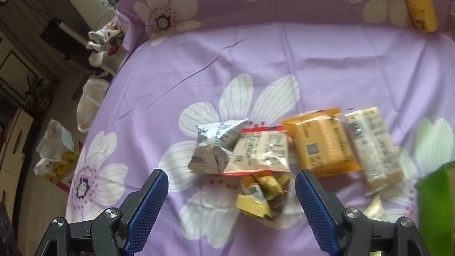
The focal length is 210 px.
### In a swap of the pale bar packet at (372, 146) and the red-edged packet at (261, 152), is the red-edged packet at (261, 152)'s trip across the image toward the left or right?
right

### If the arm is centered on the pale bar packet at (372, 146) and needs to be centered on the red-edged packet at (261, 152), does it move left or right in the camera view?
left

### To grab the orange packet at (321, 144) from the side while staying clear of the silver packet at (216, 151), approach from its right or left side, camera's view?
right

